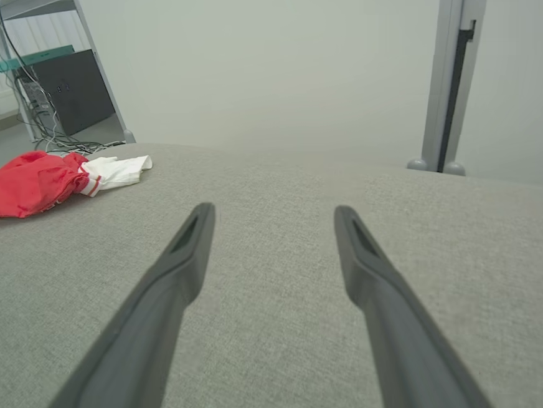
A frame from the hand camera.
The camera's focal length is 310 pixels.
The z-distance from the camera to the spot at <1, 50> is 1.721 m.
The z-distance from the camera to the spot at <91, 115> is 2.043 m.
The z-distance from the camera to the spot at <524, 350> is 0.168 m.
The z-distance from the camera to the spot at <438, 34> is 0.497 m.
